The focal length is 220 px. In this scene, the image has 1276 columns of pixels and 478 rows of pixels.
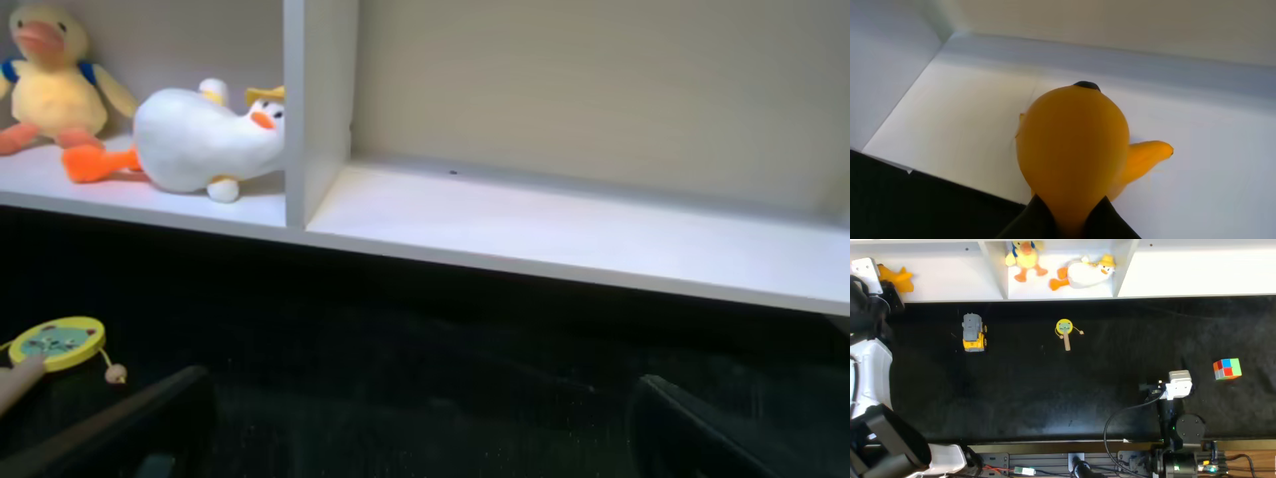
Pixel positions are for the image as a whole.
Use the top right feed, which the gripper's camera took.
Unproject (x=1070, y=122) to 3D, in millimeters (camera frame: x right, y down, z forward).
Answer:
(4, 1, 74)

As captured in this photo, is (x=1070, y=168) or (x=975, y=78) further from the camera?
(x=975, y=78)

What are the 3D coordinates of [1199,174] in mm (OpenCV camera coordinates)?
(117, 46, 178)

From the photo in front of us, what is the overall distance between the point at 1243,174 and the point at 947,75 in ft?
1.07

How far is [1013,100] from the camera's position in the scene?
0.24 meters

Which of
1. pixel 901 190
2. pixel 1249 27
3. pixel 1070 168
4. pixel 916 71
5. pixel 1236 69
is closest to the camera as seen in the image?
pixel 1070 168

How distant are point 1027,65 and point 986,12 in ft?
0.29

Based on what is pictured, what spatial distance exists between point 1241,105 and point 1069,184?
220 millimetres

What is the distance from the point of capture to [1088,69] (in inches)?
9.82

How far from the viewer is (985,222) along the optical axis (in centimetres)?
26.2

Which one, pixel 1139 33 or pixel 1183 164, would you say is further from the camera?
pixel 1139 33

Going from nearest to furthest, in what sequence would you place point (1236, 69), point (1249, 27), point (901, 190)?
point (1249, 27), point (1236, 69), point (901, 190)

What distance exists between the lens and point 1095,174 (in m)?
0.07

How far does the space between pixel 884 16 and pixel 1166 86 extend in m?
0.31

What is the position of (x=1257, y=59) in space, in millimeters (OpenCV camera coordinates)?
(204, -61, 218)

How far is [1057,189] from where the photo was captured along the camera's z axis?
0.235 ft

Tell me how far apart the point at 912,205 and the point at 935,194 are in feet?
0.10

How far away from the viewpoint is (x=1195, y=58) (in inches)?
9.34

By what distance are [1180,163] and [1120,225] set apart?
0.15 metres

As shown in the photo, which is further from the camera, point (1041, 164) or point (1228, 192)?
point (1228, 192)

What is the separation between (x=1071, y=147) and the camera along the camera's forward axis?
0.238ft

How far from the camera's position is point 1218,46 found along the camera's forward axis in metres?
0.22

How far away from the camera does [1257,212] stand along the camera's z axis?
0.525 feet
